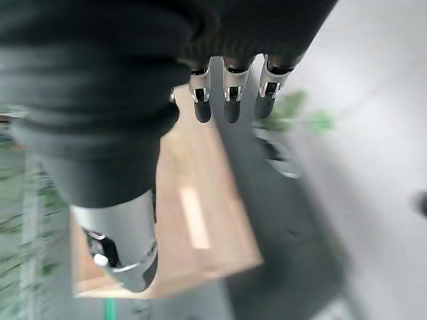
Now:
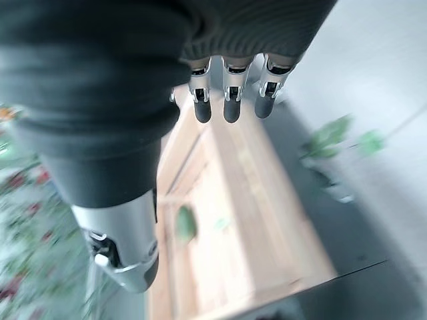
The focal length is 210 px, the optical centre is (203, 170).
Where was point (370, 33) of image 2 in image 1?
out of view
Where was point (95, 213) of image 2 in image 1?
on the gripper
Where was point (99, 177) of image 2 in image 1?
on the gripper
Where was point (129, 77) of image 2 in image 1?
on the gripper
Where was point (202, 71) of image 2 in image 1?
on the gripper
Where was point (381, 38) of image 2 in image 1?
out of view
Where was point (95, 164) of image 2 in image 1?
on the gripper
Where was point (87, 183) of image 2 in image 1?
on the gripper
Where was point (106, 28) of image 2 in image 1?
on the gripper
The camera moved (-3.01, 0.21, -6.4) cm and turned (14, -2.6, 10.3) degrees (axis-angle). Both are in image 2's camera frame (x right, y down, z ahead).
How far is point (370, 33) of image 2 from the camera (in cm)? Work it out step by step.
In image 1: out of view, so can't triangulate
Depth by eye ~ 39.9 cm
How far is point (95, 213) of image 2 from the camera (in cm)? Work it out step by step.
In image 1: it moves with the camera, so can't triangulate
Depth by eye ~ 7.8 cm
